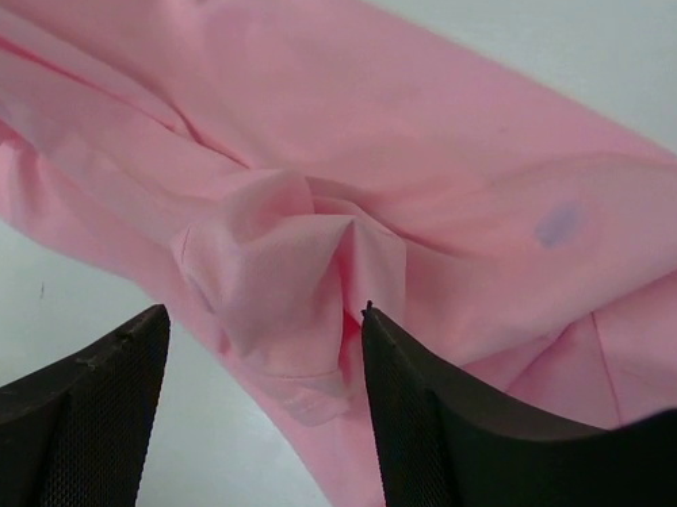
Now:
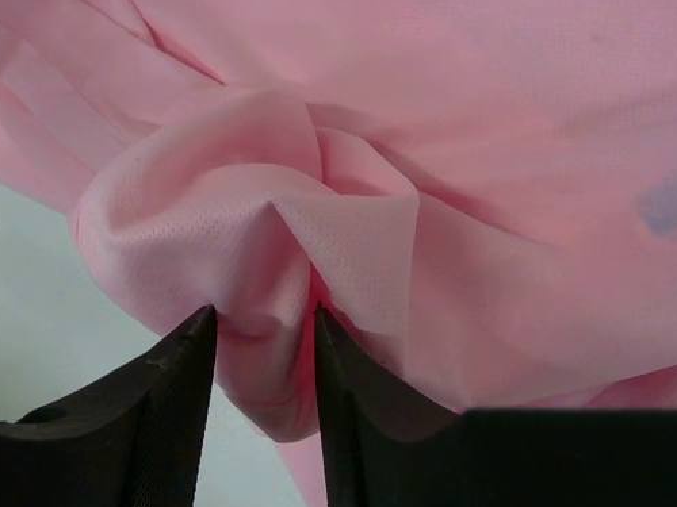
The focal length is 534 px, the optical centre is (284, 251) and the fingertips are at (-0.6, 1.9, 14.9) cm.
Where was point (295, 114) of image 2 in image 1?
[304, 187]
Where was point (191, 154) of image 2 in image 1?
[260, 207]
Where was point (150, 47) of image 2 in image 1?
[193, 143]
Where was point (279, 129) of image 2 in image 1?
[298, 192]
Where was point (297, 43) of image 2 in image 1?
[301, 138]
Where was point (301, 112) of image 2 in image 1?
[305, 187]
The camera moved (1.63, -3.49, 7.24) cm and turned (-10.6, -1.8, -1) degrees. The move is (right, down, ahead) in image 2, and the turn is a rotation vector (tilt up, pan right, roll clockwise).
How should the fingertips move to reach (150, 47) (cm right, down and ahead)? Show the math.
Match in image 1: (193, 143)
Lens distortion: small
Without the rotation = (193, 143) rotated by (10.6, 1.8, 1) degrees = (208, 34)
Parallax in x = 208 − 150 = 58 px
Pixels from centre = 208 − 284 = -76 px
Depth = (focal length × move right − pixels from centre × move ahead) ÷ parallax = (534 × 1.63 − (-76) × 7.24) ÷ 58 = (870.42 − (-550.24)) ÷ 58 = 1420.66 ÷ 58 = 24.5 cm
Right of the camera = (x − centre x) × depth ÷ focal length = (150 − 284) × 24.5 ÷ 534 = -6.1 cm
Down from the camera = (y − centre y) × depth ÷ focal length = (47 − 251) × 24.5 ÷ 534 = -9.4 cm
From the fingertips = (right, down, depth) − fingertips = (-6.1, -9.4, 24.5) − (-0.6, 1.9, 14.9) = (-5.5, -11.3, 9.6) cm
Between the fingers? no
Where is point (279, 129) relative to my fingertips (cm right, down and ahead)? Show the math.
Match in image 1: (298, 192)
Lens distortion: small
Without the rotation = (298, 192) rotated by (10.6, 1.8, 1) degrees = (318, 89)
Parallax in y = 89 − 129 = -40 px
Pixels from centre = 89 − 251 = -162 px
Depth = (focal length × move down − pixels from centre × move ahead) ÷ parallax = (534 × (-3.49) − (-162) × 7.24) ÷ (-40) = (-1863.66 − (-1172.88)) ÷ (-40) = -690.78 ÷ (-40) = 17.3 cm
Right of the camera = (x − centre x) × depth ÷ focal length = (279 − 284) × 17.3 ÷ 534 = -0.2 cm
Down from the camera = (y − centre y) × depth ÷ focal length = (129 − 251) × 17.3 ÷ 534 = -4.0 cm
From the fingertips = (right, down, depth) − fingertips = (-0.2, -4.0, 17.3) − (-0.6, 1.9, 14.9) = (0.4, -5.9, 2.4) cm
Between the fingers? no
